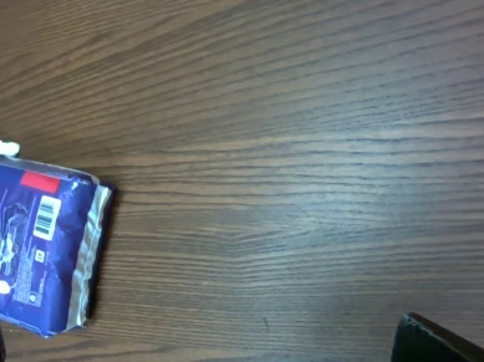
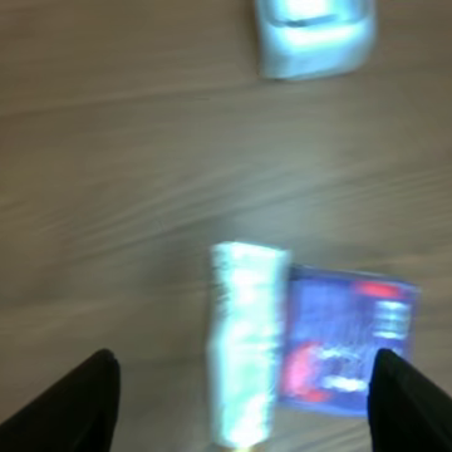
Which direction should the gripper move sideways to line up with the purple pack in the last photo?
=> right
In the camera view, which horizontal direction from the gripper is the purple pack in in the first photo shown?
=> left
